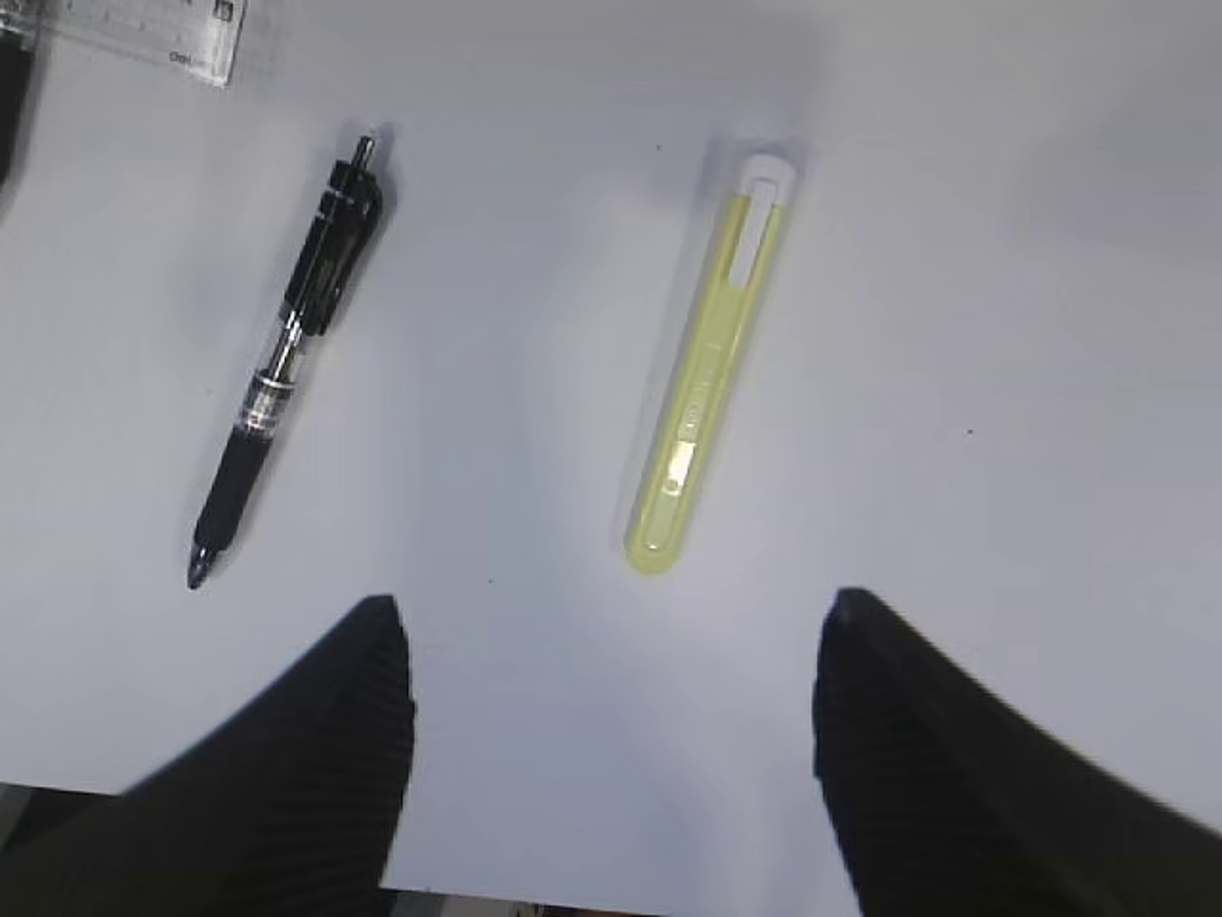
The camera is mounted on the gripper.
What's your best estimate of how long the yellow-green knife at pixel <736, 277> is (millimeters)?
128 mm

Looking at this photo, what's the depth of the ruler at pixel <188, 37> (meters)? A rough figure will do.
0.26 m

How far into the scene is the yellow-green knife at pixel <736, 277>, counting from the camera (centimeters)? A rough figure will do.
26 cm

